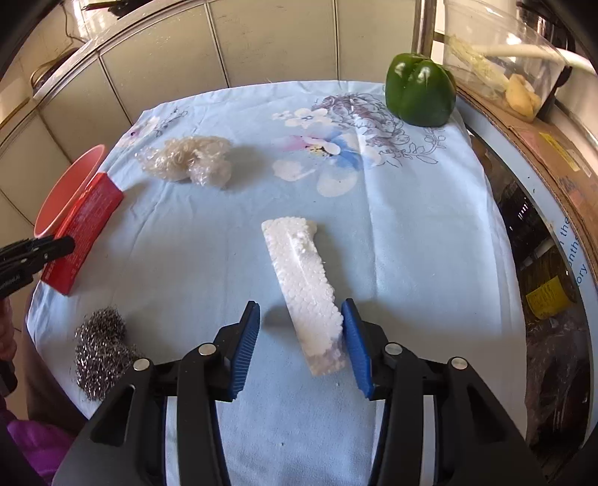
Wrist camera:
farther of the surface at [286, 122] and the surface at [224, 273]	The surface at [286, 122]
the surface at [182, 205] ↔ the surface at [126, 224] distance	7.1 centimetres
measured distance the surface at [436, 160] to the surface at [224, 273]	21.5 centimetres
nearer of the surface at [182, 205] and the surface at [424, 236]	The surface at [424, 236]
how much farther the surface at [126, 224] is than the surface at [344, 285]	4.6 centimetres
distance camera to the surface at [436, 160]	18.6 centimetres
